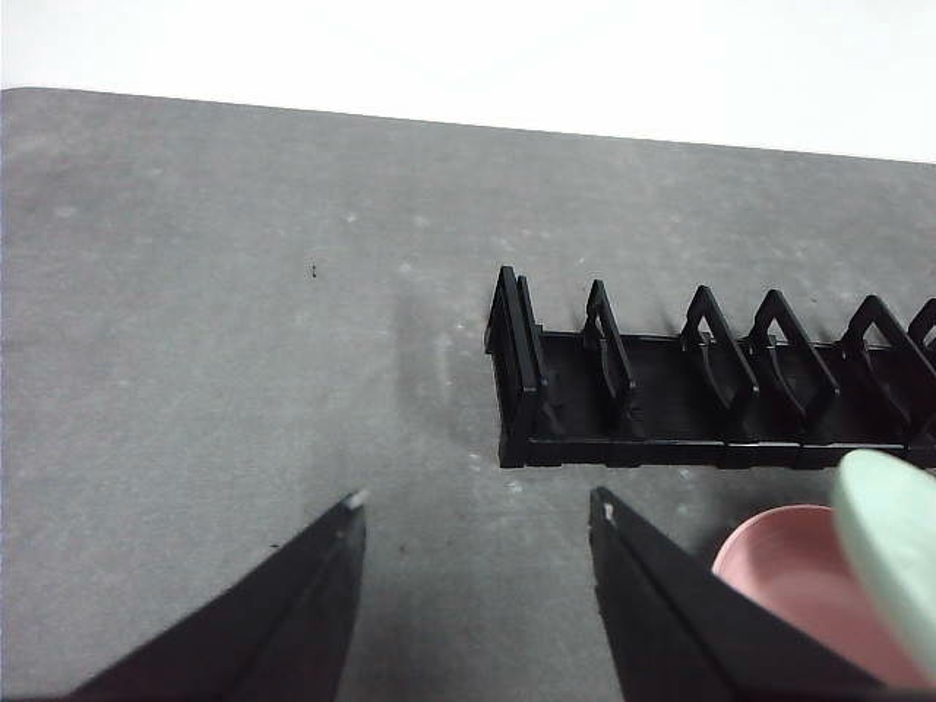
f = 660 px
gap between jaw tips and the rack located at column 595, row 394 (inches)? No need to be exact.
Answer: Approximately 15 inches.
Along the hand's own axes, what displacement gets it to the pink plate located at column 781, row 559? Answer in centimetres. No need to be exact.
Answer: Right: 19 centimetres, down: 19 centimetres, forward: 24 centimetres.
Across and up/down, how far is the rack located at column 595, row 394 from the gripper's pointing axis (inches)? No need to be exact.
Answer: Right: 3 inches, down: 5 inches.
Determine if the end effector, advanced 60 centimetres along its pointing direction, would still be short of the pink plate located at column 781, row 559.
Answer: Nope.
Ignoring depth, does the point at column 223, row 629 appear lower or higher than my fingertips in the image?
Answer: Lower.
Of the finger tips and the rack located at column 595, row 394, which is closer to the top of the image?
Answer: The rack located at column 595, row 394.
